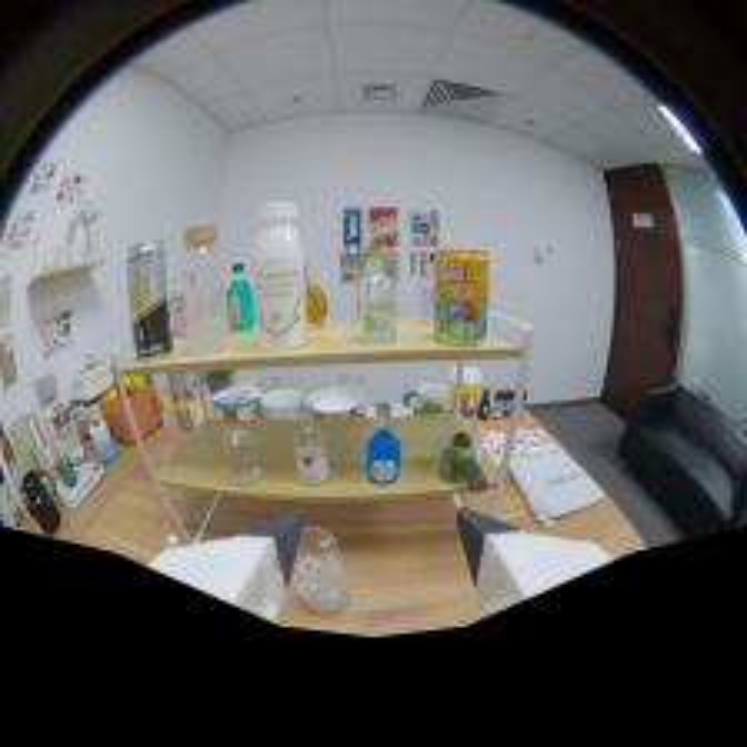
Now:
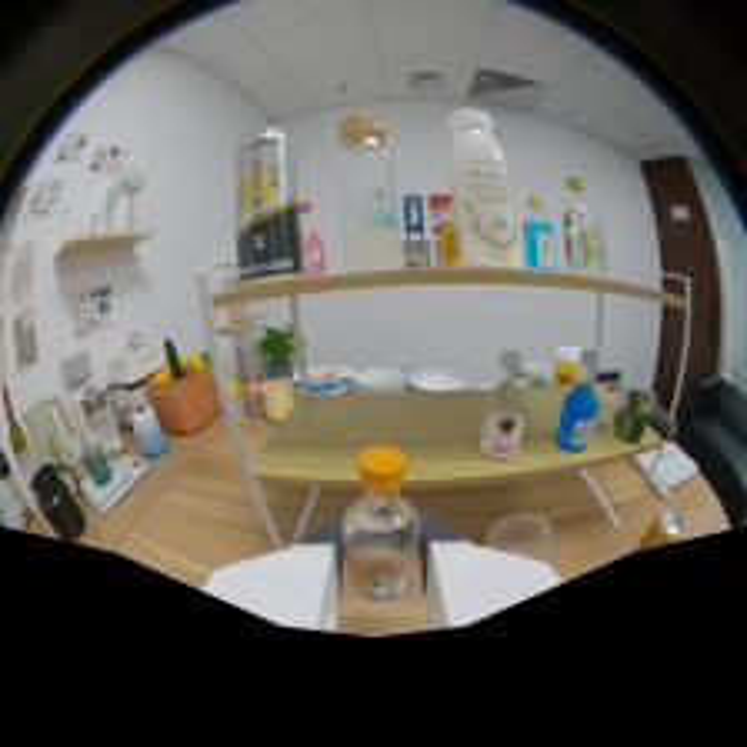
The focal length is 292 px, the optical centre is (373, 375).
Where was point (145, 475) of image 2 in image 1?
[102, 478]
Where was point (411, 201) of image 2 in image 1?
[351, 215]
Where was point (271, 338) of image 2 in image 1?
hidden
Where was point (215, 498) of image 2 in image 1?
[150, 497]
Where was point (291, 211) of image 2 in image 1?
[160, 308]
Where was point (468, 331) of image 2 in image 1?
hidden
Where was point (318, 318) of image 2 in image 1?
hidden
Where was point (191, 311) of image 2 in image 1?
hidden
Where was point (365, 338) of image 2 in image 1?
hidden
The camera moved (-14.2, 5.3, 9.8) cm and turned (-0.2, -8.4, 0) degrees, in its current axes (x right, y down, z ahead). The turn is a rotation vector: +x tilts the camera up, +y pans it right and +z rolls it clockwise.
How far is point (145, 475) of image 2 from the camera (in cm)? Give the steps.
In image 1: (102, 478)
Lens distortion: too large to triangulate
Depth ≈ 46.2 cm
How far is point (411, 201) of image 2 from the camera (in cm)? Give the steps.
In image 1: (351, 215)
Lens distortion: too large to triangulate
Depth ≈ 171.6 cm
